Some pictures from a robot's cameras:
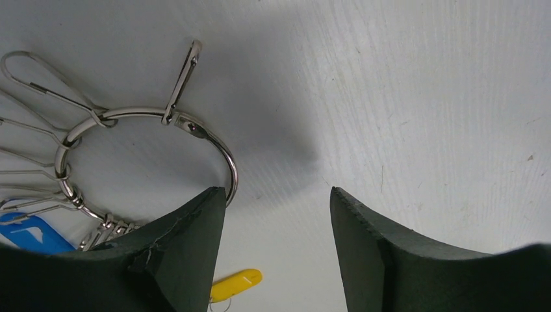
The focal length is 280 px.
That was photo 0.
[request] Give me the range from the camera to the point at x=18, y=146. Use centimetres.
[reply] 12.7 cm
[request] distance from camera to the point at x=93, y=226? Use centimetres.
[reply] 16.5 cm
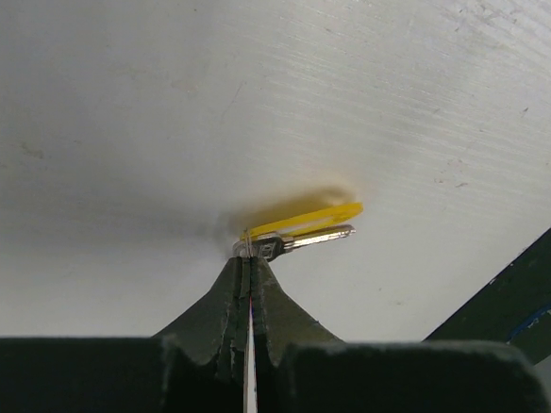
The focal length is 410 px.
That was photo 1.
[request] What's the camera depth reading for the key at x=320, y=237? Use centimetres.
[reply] 16.4 cm
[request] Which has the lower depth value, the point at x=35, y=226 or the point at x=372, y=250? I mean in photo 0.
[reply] the point at x=372, y=250
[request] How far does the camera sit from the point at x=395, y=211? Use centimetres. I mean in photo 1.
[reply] 17.6 cm
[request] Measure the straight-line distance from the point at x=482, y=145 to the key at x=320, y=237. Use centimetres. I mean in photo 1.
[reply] 7.1 cm
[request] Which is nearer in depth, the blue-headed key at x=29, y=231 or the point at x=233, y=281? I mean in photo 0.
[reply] the blue-headed key at x=29, y=231
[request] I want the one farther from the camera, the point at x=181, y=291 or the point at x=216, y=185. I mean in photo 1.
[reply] the point at x=181, y=291
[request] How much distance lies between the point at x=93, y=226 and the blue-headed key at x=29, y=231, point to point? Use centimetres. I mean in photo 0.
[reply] 3.2 cm
